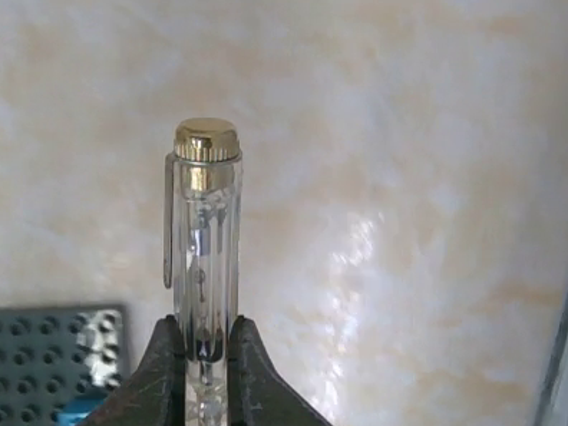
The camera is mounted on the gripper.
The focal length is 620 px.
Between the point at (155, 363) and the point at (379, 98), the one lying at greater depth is the point at (379, 98).
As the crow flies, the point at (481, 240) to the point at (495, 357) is 61 mm.
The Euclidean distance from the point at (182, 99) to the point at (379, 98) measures 96 mm.
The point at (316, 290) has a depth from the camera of 318 mm.
